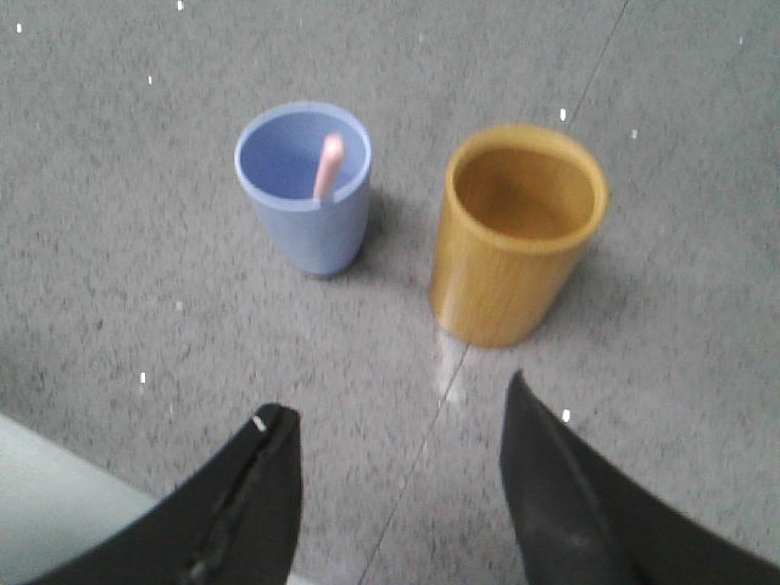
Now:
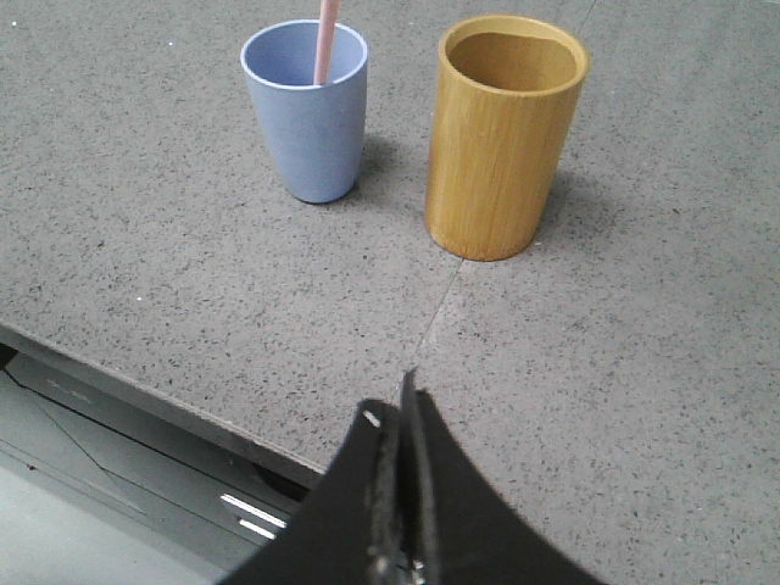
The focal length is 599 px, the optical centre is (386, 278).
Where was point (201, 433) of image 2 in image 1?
hidden
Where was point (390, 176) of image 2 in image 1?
[395, 241]
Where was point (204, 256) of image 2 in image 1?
[204, 339]
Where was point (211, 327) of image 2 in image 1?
[213, 424]
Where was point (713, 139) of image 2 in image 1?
[736, 197]
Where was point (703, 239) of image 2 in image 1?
[716, 325]
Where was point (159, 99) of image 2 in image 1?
[152, 139]
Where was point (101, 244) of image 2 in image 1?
[100, 323]
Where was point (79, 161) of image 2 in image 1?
[73, 219]
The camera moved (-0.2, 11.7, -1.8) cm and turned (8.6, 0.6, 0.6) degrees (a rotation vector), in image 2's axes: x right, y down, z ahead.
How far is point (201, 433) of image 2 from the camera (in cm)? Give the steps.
In image 1: hidden, so can't triangulate
Depth ≈ 35.5 cm
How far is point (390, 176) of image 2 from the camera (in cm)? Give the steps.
In image 1: (395, 241)
Lens distortion: small
Corrected for the turn = (395, 241) rotated by (-8.6, -0.6, -0.6) degrees = (389, 331)
Disparity in y = 331 - 176 = 155 px
Pixels from centre = 331 - 278 = 53 px
Depth = (focal length × move down - pixels from centre × move ahead) / disparity = (599 × 11.7 - 53 × (-1.8)) / 155 = (7008.3 - (-95.4)) / 155 = 7103.7 / 155 = 45.8 cm
